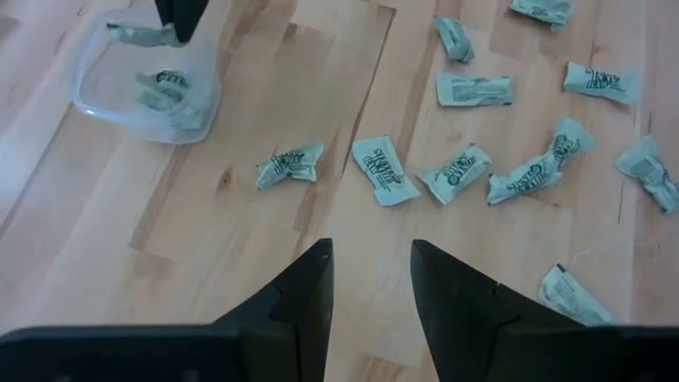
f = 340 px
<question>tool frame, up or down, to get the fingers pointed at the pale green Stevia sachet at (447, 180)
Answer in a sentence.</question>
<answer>Shift down.</answer>
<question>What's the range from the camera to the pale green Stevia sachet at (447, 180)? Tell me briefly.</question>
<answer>Roughly 25.1 centimetres.</answer>
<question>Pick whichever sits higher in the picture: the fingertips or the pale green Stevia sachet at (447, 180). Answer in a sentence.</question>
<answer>In the picture, the pale green Stevia sachet at (447, 180) appears higher than the fingertips.</answer>
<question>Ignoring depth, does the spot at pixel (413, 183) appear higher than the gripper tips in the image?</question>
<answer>Yes.</answer>
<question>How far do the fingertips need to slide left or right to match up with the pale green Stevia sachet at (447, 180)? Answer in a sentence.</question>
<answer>It comes to 6.6 centimetres right.</answer>
